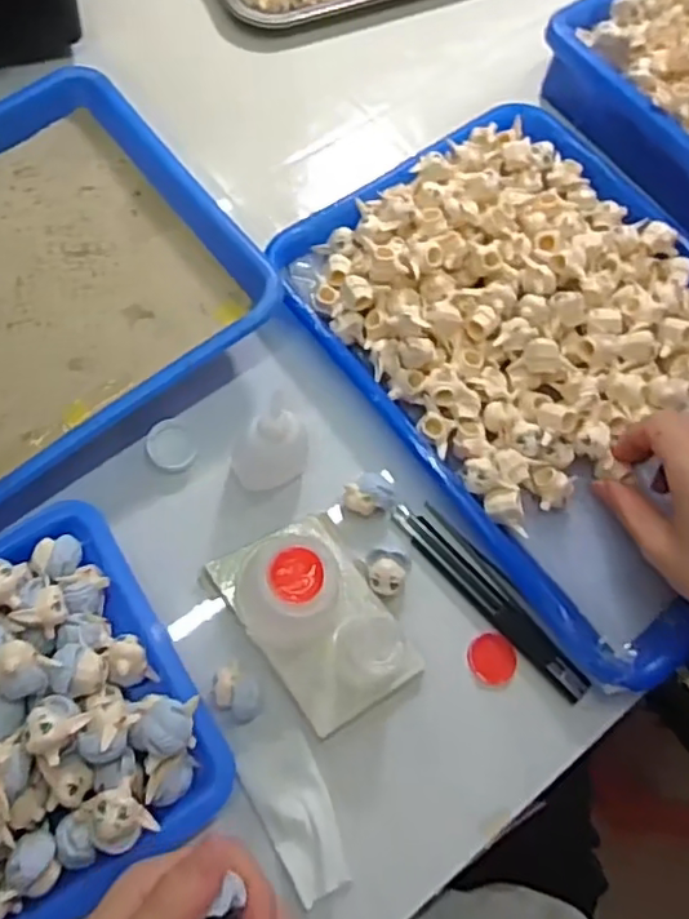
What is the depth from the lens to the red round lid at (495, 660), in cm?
39.2
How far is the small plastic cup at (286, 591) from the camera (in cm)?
36.7
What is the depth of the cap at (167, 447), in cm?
43.1
